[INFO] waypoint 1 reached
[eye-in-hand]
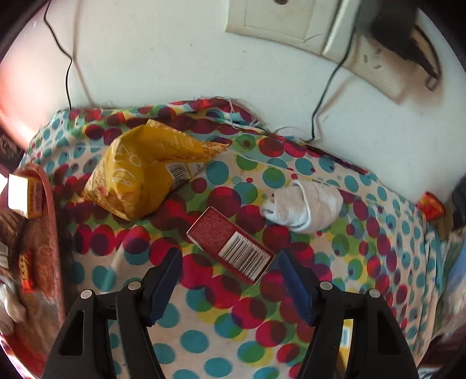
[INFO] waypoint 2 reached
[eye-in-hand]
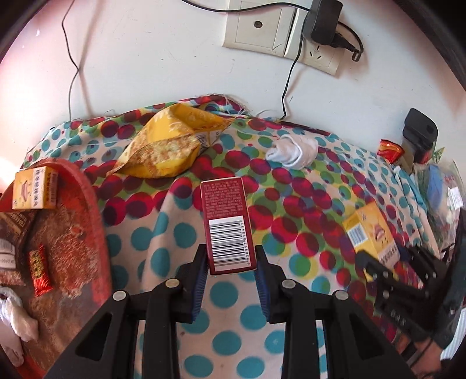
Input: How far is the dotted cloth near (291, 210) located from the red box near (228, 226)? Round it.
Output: ~11 cm
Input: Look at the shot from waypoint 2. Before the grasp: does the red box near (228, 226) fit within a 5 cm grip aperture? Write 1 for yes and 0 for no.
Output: 1
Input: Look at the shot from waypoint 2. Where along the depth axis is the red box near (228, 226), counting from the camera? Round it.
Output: ~11 cm
